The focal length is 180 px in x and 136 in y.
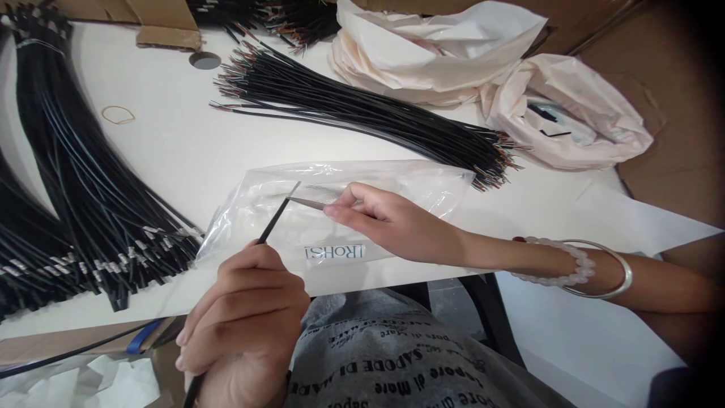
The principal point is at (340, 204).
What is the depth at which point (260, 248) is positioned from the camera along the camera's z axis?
0.113m

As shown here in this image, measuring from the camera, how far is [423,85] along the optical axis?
28.3cm

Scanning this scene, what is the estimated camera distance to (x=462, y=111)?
0.364 meters

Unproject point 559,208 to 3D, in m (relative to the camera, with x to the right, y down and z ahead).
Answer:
(0.408, 0.011, 0.335)

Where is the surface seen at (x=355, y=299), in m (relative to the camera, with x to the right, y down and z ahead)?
(0.030, 0.245, 0.349)

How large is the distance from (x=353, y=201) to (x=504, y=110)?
37.8 centimetres

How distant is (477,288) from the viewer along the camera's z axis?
0.391 metres

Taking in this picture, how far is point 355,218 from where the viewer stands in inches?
5.48

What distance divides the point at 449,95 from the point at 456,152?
0.149 m

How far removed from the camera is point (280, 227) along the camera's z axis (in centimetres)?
25.7

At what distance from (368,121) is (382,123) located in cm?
2.3

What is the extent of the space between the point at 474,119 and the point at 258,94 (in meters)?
0.410

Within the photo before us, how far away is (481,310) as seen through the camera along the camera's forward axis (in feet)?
1.294

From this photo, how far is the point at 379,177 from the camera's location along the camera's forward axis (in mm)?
191

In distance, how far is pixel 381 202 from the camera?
0.436ft

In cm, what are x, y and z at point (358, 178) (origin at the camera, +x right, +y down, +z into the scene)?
(1.9, -3.6, 18.9)
